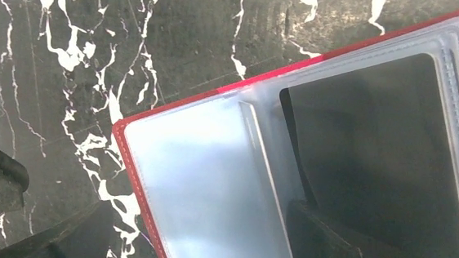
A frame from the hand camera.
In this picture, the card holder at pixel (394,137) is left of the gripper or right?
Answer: right
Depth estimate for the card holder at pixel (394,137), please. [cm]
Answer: 12
